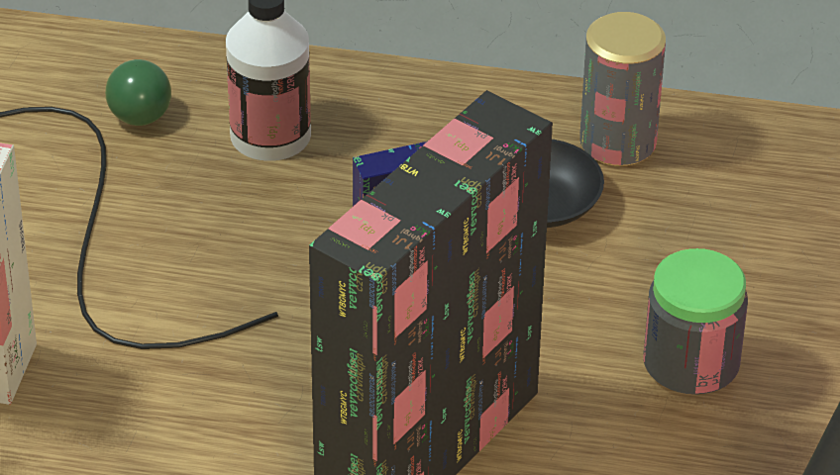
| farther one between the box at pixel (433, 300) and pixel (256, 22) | pixel (256, 22) |
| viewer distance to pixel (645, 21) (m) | 2.41 |
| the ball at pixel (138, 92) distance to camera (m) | 2.46 |
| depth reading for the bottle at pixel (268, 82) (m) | 2.41 |
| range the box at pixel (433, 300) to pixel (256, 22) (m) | 0.44 |
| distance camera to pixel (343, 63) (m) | 2.56 |
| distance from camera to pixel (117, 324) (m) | 2.32 |
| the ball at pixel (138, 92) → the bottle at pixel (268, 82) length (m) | 0.12 |
